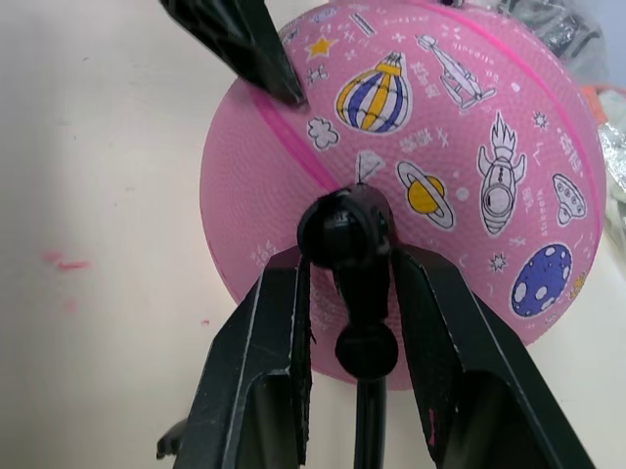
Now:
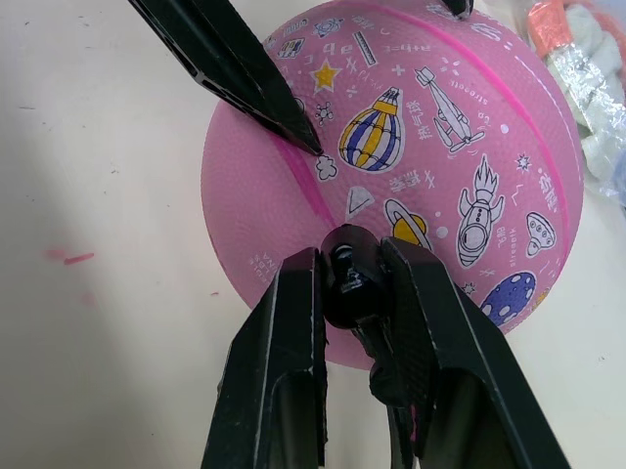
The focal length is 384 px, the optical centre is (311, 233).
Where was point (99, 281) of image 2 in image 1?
[88, 290]
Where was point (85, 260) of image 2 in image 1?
[81, 268]
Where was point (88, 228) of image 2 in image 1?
[90, 236]
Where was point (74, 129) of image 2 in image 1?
[101, 146]
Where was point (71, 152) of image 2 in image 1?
[93, 166]
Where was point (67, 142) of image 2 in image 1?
[91, 156]
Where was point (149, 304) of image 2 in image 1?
[134, 321]
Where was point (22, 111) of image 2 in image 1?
[58, 126]
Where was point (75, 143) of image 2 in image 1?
[99, 158]
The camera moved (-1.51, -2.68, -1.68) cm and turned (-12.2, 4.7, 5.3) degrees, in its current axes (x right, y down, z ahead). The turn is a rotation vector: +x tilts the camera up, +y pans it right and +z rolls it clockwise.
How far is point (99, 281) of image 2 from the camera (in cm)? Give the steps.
In image 1: (88, 290)
Lens distortion: small
With the camera's turn undone = (88, 290) rotated by (12.2, -4.7, -5.3) degrees = (50, 231)
Parallax in y = 231 - 281 = -50 px
Pixels from centre = 231 - 233 = -2 px
Depth = (focal length · move down - pixels from centre · move ahead) / parallax = (384 · (-2.68) - (-2) · (-1.68)) / (-50) = (-1029.12 - 3.36) / (-50) = -1032.48 / (-50) = 20.6 cm
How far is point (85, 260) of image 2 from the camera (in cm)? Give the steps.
In image 1: (81, 268)
Lens distortion: small
With the camera's turn undone = (81, 268) rotated by (12.2, -4.7, -5.3) degrees = (37, 209)
Parallax in y = 209 - 260 = -51 px
Pixels from centre = 209 - 233 = -24 px
Depth = (focal length · move down - pixels from centre · move ahead) / parallax = (384 · (-2.68) - (-24) · (-1.68)) / (-51) = (-1029.12 - 40.32) / (-51) = -1069.44 / (-51) = 21.0 cm
